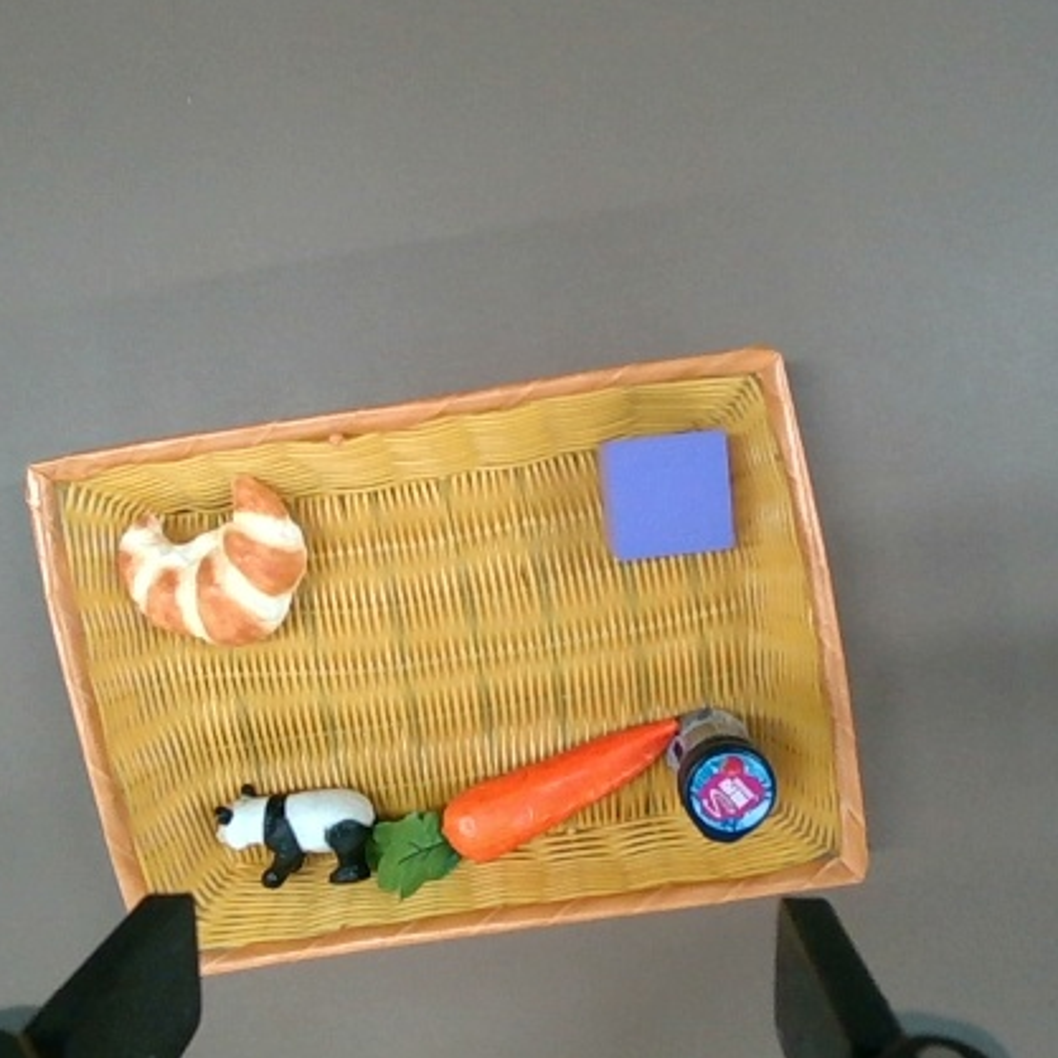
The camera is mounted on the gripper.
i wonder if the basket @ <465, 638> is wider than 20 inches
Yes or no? no
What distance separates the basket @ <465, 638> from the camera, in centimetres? Roughly 56.5 centimetres from the viewpoint.
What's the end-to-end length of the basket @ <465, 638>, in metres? Around 0.396 metres, longest side.
